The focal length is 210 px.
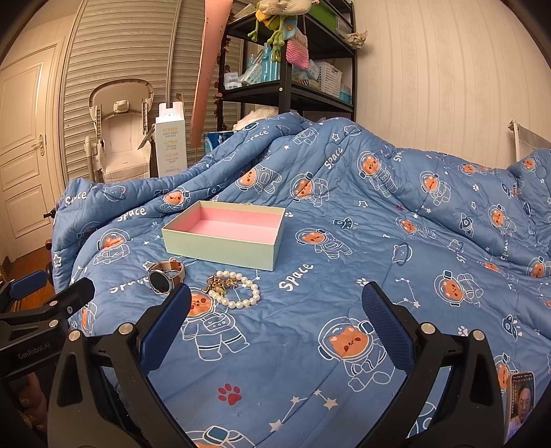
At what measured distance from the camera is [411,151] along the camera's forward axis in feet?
1.802

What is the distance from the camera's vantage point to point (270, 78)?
2.670ft

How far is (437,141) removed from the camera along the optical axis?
38.15 inches

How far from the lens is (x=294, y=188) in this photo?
538 millimetres

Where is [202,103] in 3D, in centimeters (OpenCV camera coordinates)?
(-34.8, -56.9, 85.6)

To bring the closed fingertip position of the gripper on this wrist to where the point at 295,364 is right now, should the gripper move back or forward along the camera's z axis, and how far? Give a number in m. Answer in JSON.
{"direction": "forward", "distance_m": 0.050}

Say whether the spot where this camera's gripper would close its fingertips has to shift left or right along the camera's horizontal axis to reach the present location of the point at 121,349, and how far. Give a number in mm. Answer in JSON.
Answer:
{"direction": "left", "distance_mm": 53}

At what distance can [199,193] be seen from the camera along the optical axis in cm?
51.0

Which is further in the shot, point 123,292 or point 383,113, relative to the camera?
point 383,113

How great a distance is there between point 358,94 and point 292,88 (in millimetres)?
762

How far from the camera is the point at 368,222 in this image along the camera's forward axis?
486 millimetres

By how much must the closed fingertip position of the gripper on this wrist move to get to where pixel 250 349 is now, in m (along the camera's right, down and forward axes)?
(-0.027, 0.096, 0.063)

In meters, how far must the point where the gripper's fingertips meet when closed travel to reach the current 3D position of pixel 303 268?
0.211

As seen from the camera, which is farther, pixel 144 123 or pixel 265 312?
pixel 144 123

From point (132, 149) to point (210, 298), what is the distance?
144.8cm

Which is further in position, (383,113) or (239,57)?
(239,57)

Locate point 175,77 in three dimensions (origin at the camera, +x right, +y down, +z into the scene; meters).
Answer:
(-0.797, -1.160, 1.260)

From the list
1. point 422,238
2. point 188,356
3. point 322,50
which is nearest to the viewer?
point 188,356

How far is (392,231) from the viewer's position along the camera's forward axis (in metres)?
0.455

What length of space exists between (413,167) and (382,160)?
0.329 ft

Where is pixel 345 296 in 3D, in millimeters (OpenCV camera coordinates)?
(100, 105, 275)

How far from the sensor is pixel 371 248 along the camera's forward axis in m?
0.384

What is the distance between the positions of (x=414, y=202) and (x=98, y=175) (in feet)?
5.284

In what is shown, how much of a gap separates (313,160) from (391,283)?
35.9cm

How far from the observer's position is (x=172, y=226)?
1.184ft

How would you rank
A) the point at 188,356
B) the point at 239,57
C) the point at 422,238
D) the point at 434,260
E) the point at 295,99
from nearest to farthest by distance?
the point at 188,356
the point at 434,260
the point at 422,238
the point at 295,99
the point at 239,57

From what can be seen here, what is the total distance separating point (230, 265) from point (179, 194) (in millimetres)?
270
